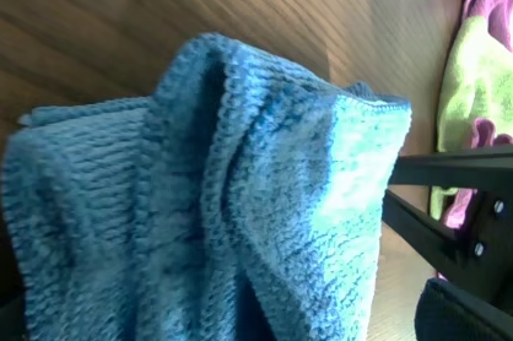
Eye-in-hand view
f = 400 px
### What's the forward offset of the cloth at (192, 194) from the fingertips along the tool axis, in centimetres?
0.6

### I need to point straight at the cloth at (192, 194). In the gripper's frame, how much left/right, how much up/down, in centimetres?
left by 0.8, up by 2.6

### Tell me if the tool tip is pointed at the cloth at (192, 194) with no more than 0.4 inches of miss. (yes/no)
no

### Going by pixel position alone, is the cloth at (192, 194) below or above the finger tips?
above

